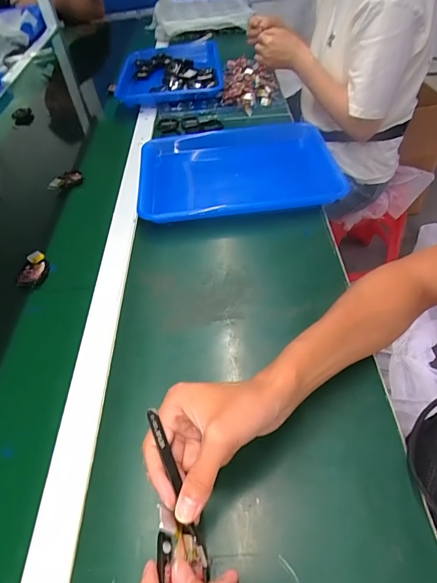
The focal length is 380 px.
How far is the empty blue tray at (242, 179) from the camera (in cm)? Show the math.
Edge pixels: (137, 203), (348, 180)
Real size across the view ≈ 37.6 cm
Apparent size = √((348 - 137)² + (203 - 180)²) = 212 px
Distance from the camera = focal length × real size / apparent size = 380 × 37.6 / 212 = 67.4 cm
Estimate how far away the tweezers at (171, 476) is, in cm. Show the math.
Edge pixels: (151, 408), (192, 535)
Real size across the view ≈ 10.6 cm
Apparent size = √((192 - 151)² + (535 - 408)²) = 133 px
Distance from the camera = focal length × real size / apparent size = 380 × 10.6 / 133 = 30.3 cm
